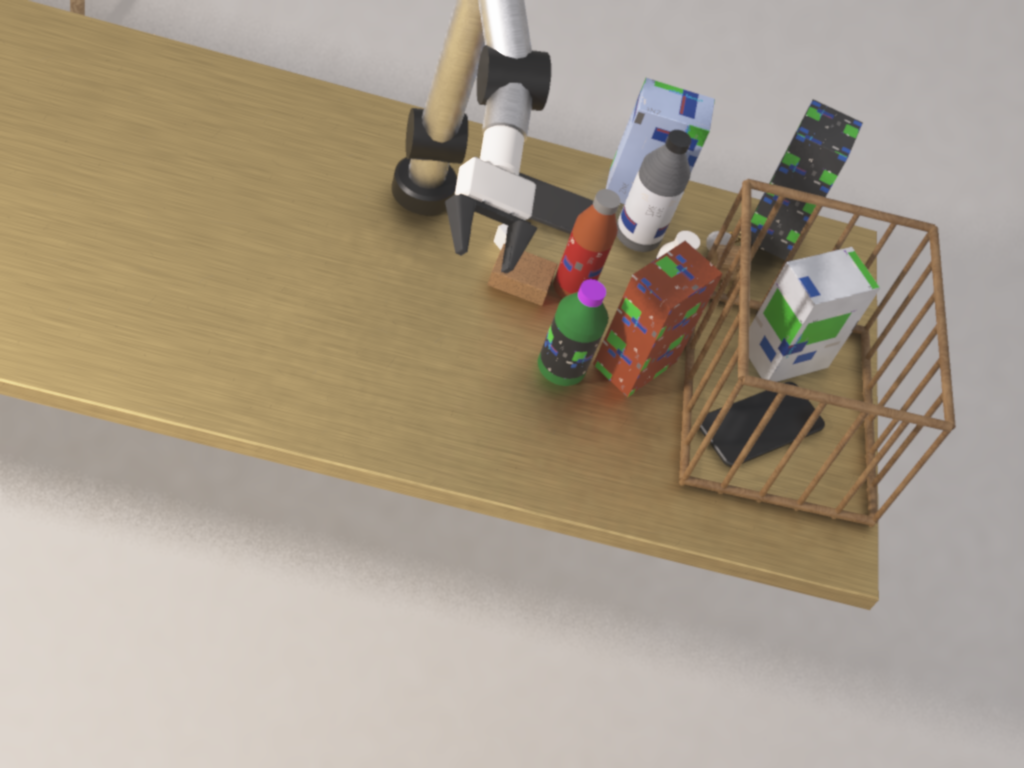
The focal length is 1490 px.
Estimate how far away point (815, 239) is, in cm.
205.4
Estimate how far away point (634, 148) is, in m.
1.931
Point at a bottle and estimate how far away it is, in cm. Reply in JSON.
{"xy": [655, 194], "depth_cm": 188.2}
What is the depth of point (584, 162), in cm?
204.2
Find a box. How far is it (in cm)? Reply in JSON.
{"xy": [805, 173], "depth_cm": 190.0}
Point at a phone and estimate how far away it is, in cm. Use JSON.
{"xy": [750, 418], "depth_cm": 183.3}
